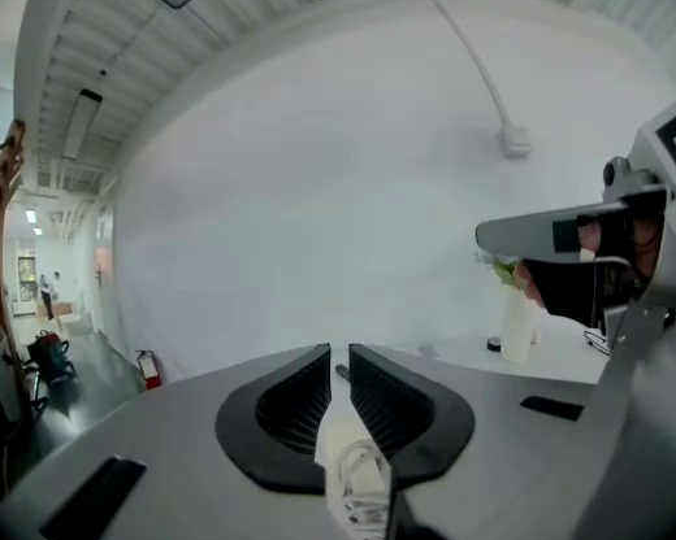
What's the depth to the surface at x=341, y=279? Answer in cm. About 61.9 centimeters.
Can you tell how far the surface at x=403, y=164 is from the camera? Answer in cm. That's 51.9 centimeters.
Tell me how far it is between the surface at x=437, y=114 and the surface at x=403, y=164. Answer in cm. It's about 21.0 centimeters.
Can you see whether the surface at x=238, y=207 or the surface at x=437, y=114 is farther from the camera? Probably the surface at x=238, y=207.
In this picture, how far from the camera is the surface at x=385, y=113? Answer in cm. Somewhere near 51.3 centimeters.
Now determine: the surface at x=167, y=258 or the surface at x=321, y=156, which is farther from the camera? Probably the surface at x=167, y=258.
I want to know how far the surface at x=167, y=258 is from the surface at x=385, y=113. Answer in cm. Somewhere around 132.2 centimeters.
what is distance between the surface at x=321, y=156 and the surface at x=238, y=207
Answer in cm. About 40.0 centimeters, straight-line.
